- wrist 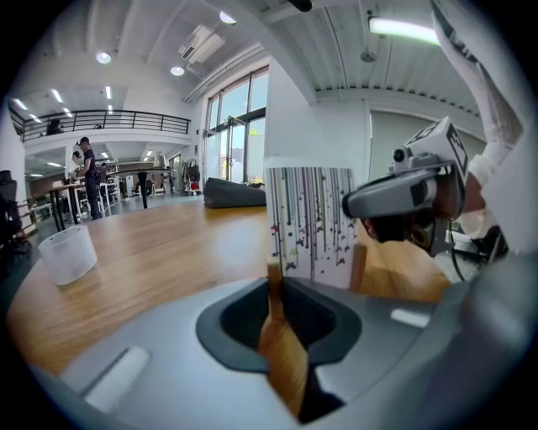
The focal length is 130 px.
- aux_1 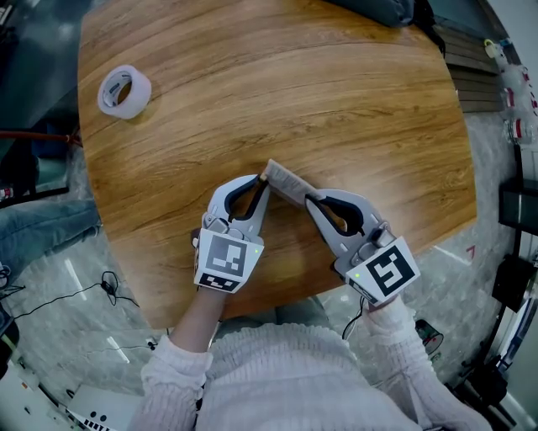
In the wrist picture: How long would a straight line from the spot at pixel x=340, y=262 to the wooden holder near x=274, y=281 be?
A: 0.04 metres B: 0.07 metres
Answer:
B
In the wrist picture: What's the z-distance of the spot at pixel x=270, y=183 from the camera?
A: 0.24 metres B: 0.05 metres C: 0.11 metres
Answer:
C
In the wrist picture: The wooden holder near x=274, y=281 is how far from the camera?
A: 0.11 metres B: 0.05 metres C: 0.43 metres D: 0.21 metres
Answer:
A
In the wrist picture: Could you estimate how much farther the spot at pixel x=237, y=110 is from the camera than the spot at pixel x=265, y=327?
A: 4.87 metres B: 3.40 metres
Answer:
B
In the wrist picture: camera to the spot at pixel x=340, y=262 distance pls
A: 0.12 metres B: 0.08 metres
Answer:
A
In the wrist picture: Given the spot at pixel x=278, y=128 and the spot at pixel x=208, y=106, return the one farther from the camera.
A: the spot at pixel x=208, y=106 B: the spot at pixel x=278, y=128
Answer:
A
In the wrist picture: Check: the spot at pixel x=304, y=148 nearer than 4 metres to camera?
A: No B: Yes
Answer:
B
